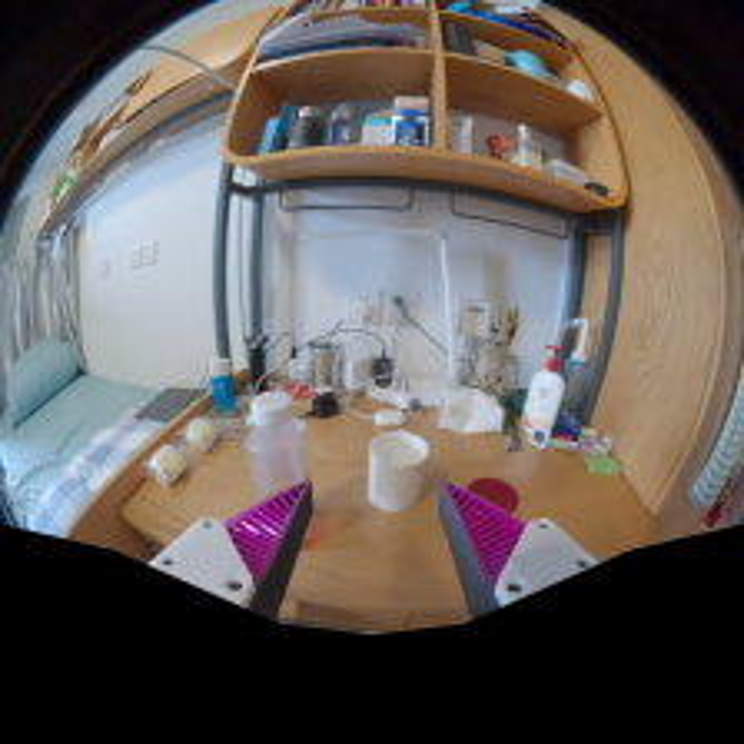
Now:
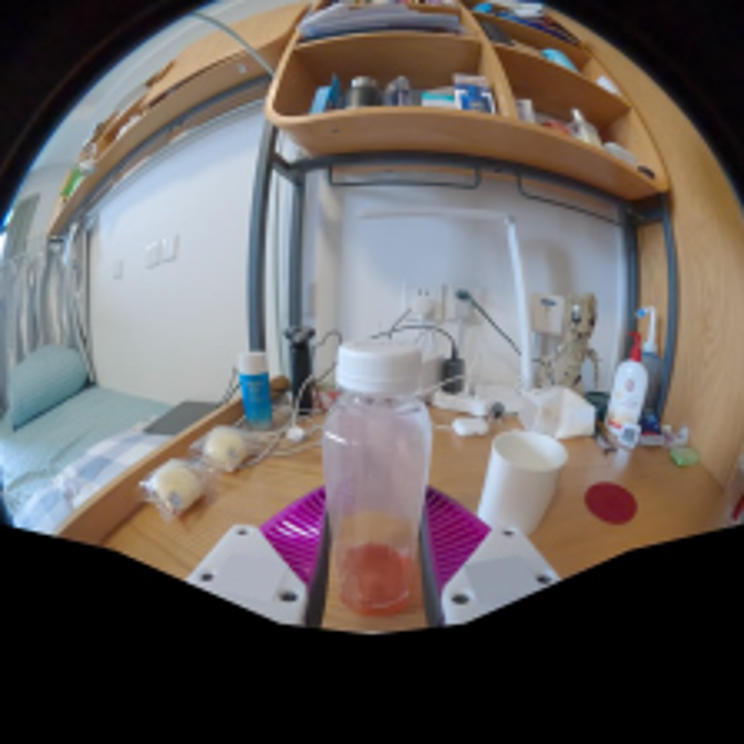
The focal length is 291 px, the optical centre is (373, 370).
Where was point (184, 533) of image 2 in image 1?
[174, 496]
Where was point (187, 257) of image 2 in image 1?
[166, 261]
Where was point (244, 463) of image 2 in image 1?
[214, 444]
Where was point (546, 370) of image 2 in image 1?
[472, 369]
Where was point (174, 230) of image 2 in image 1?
[154, 235]
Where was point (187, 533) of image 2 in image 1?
[177, 495]
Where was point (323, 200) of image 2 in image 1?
[280, 215]
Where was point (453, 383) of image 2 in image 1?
[384, 378]
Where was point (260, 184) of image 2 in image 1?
[221, 209]
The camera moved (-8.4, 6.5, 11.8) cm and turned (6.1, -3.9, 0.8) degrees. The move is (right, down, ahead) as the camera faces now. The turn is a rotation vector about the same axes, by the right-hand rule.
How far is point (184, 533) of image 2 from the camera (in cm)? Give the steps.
In image 1: (174, 496)
Lens distortion: too large to triangulate
Depth ≈ 20.5 cm
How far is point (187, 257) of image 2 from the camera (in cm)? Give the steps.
In image 1: (166, 261)
Lens distortion: too large to triangulate
Depth ≈ 68.9 cm
